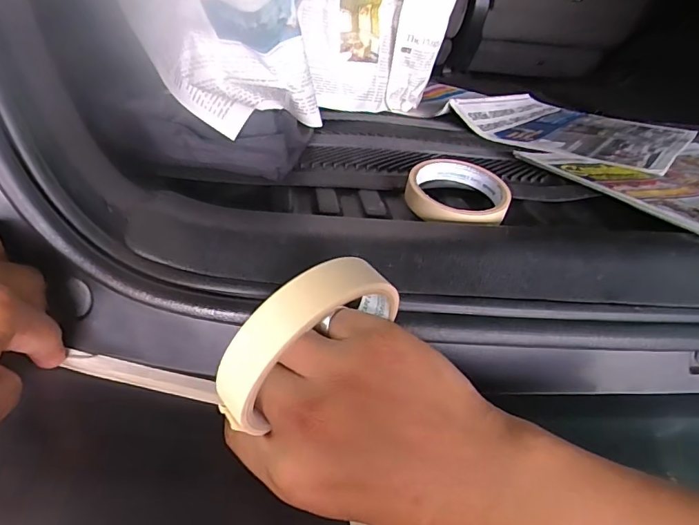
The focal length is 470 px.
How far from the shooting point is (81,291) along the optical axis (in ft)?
0.95

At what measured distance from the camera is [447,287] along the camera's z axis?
292 mm

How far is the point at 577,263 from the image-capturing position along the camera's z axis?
314 mm

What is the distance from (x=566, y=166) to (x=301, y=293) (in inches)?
17.14

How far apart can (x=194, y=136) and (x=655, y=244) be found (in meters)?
0.36

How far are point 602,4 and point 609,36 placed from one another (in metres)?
0.14

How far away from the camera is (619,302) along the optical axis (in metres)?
0.30

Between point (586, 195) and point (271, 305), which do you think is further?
point (586, 195)

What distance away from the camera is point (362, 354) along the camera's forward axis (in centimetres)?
20.8

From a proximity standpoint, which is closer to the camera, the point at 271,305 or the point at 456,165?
the point at 271,305

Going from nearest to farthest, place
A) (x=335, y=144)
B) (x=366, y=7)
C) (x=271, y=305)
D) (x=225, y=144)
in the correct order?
(x=271, y=305)
(x=225, y=144)
(x=335, y=144)
(x=366, y=7)

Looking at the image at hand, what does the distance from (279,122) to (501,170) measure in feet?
0.82

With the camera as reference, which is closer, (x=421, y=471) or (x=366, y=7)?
(x=421, y=471)

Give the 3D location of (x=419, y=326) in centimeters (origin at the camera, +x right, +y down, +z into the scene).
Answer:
(4.1, 3.7, 27.6)

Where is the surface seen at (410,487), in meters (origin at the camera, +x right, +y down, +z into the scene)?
(0.026, 0.095, 0.200)

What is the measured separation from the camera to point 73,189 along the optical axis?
0.28m

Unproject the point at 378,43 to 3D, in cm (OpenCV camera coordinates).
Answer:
(3.8, -28.9, 62.4)

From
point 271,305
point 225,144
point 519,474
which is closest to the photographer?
point 271,305

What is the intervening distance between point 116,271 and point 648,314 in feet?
1.06

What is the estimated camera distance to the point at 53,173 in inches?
10.54

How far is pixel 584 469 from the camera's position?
201 mm

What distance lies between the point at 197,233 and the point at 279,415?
131 millimetres

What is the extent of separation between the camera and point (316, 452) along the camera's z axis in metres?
0.20
